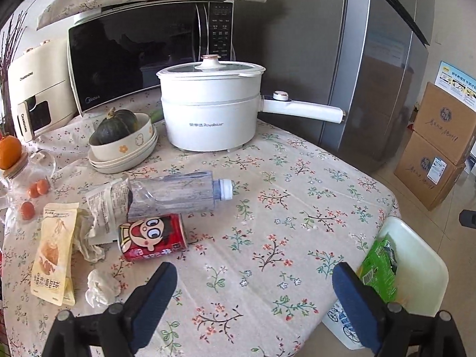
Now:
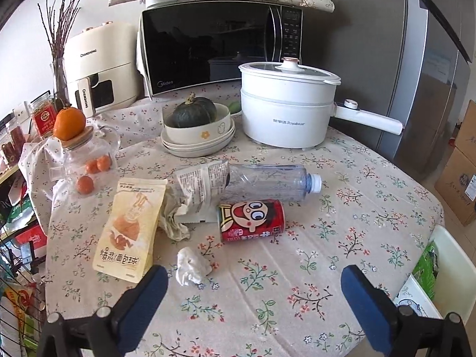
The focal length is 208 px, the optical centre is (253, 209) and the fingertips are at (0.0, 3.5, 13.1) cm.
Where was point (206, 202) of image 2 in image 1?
[111, 222]
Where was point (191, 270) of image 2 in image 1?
[97, 293]
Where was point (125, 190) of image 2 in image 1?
[48, 217]
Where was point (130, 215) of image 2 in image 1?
[52, 241]
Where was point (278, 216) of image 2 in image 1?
[175, 232]
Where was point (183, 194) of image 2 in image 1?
[92, 216]
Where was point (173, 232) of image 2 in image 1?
[89, 254]
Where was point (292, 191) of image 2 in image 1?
[199, 201]
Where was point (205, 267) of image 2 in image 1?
[112, 289]
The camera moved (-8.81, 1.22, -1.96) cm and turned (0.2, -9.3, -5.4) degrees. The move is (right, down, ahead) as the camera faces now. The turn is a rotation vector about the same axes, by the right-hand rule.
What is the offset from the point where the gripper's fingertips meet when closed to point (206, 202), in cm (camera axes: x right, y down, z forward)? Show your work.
Match in image 1: (111, 222)
Lens distortion: too large to triangulate
Depth: about 28.0 cm
Right of the camera: about -6.5 cm
Down from the camera: about -0.9 cm
From the fingertips = (right, down, depth) - fingertips = (-6.5, -0.9, 28.0) - (0.0, 3.5, 13.1) = (-6.5, -4.4, 14.9) cm
If I closed now, would that point be between the fingertips? no
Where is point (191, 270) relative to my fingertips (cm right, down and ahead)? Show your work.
Match in image 1: (97, 293)
Lens distortion: too large to triangulate
Depth: about 22.1 cm
Right of the camera: about -7.1 cm
Down from the camera: about 6.9 cm
From the fingertips = (right, down, depth) - fingertips = (-7.1, 6.9, 22.1) - (0.0, 3.5, 13.1) = (-7.1, 3.4, 9.0) cm
If I closed now, would that point be between the fingertips? no
